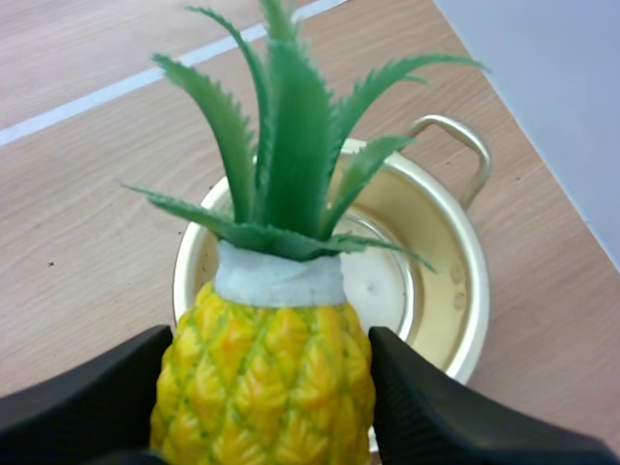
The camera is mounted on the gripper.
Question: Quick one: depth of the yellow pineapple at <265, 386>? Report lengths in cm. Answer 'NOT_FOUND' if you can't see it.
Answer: ~7.8cm

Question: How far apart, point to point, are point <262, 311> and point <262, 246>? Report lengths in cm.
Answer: ~1.5cm

